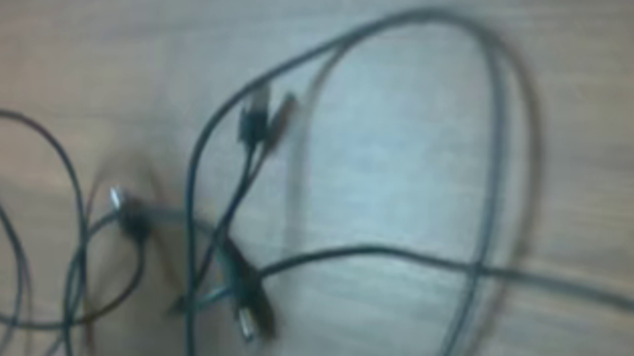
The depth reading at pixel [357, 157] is 28.4cm.
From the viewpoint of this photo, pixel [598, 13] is 22.9cm away.
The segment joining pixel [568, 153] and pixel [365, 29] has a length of 11.1cm.
